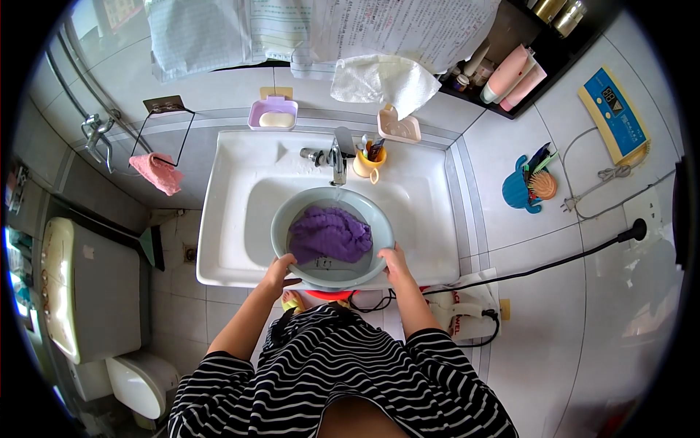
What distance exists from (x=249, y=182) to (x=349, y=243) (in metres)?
0.357

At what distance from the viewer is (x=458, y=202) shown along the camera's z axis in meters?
0.687

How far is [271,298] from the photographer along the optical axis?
0.414m

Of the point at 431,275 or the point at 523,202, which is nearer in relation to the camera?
the point at 523,202

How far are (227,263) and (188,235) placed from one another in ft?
3.361

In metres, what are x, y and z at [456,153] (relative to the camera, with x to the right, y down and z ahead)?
(0.387, -0.206, 0.692)

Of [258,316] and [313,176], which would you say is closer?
[258,316]

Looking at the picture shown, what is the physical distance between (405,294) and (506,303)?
0.296 metres

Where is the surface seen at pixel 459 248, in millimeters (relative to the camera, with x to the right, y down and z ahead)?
(380, 116, 665)

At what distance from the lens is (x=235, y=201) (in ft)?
2.053

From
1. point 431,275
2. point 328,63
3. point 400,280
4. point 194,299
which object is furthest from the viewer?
point 194,299

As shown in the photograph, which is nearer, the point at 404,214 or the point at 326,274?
the point at 326,274

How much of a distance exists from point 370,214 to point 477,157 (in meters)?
0.378

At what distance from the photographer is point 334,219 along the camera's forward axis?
0.659 metres

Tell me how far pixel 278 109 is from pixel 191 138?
49.5 cm

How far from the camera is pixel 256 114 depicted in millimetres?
515

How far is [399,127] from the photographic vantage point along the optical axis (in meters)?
0.581

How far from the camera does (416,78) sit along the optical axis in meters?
0.316

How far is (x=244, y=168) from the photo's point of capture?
655 mm

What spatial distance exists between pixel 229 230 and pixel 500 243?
76.2 centimetres

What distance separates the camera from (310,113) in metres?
0.591

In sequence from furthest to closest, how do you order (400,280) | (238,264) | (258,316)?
(238,264)
(400,280)
(258,316)

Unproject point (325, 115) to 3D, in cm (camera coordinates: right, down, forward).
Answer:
(-5.6, -27.9, 59.7)
